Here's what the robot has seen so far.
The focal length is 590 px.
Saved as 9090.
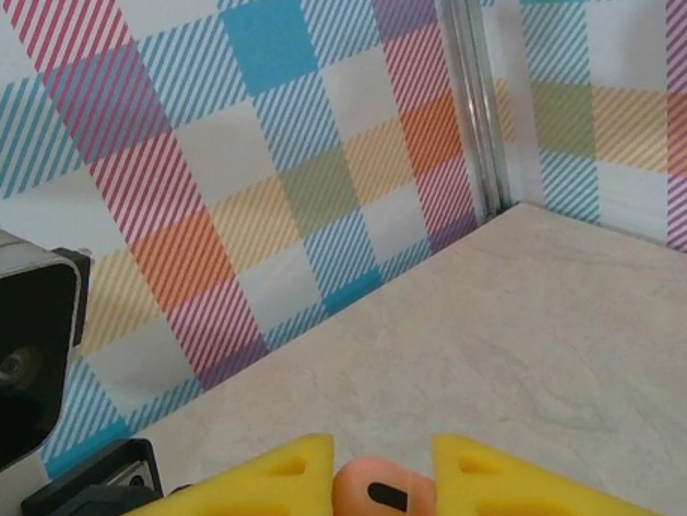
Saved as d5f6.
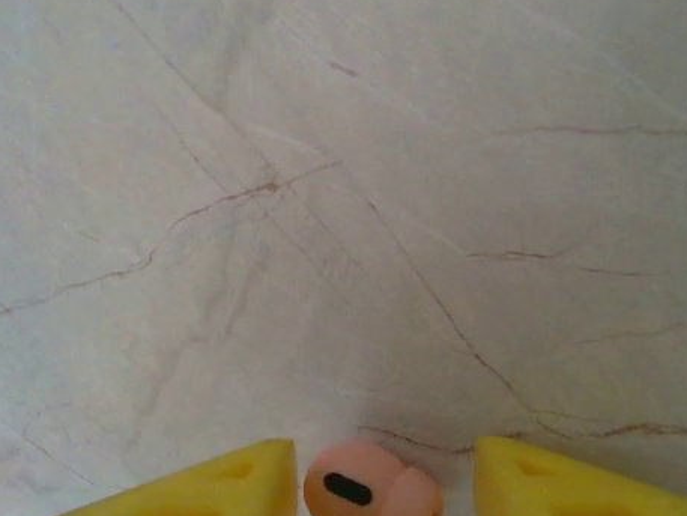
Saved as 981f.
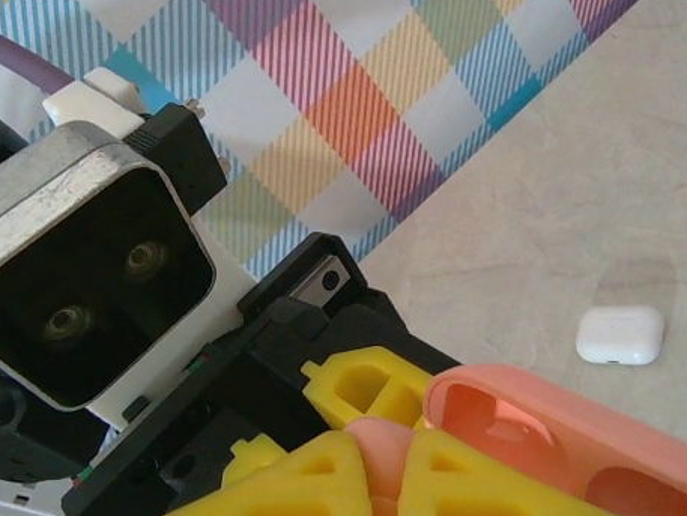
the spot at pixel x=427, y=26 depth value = 674 millimeters
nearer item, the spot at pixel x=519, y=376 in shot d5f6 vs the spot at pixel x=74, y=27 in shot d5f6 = The spot at pixel x=519, y=376 in shot d5f6
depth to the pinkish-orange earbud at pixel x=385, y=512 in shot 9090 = 82 millimeters
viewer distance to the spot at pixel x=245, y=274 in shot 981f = 164 millimeters
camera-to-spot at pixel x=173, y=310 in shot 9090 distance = 644 millimeters
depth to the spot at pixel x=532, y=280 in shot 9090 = 631 millimeters
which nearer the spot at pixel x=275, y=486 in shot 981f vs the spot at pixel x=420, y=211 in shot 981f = The spot at pixel x=275, y=486 in shot 981f
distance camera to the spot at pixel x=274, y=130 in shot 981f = 663 millimeters
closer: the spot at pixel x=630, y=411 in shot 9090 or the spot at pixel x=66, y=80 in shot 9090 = The spot at pixel x=630, y=411 in shot 9090
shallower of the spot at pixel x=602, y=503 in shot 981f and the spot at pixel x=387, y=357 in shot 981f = The spot at pixel x=602, y=503 in shot 981f
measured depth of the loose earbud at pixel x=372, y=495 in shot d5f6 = 94 millimeters
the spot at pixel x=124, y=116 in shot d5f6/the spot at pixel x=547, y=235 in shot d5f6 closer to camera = The spot at pixel x=547, y=235 in shot d5f6
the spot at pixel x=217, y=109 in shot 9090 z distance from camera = 603 millimeters
